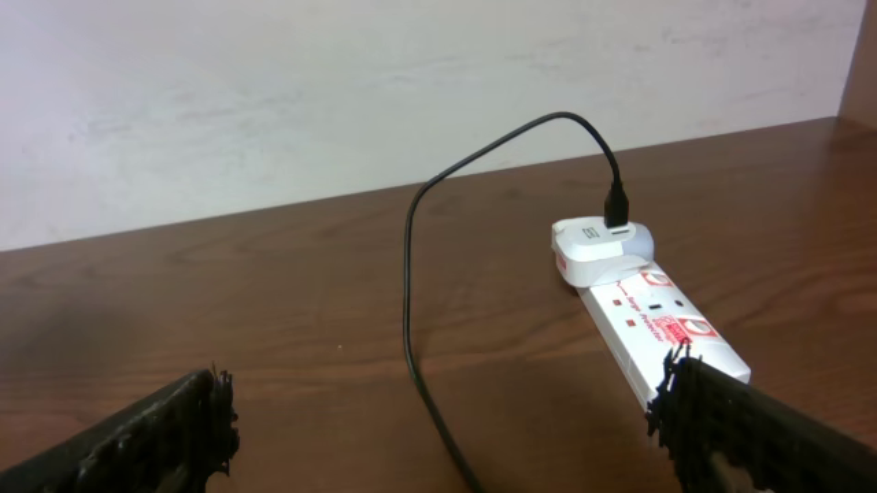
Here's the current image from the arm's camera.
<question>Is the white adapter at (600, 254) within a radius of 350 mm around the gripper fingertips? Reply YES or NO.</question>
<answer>YES</answer>
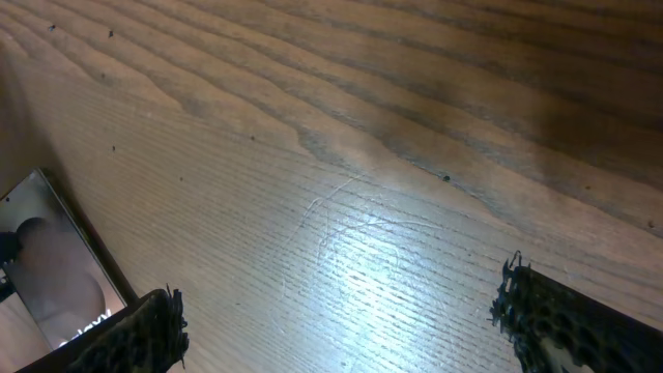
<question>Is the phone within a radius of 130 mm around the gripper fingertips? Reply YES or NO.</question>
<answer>NO</answer>
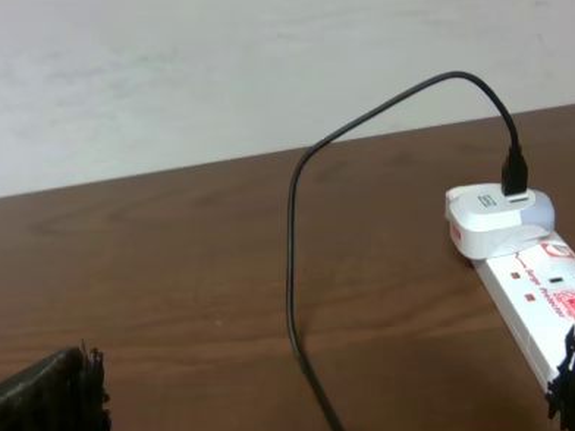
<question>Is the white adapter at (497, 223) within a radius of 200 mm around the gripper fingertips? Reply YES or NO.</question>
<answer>NO</answer>
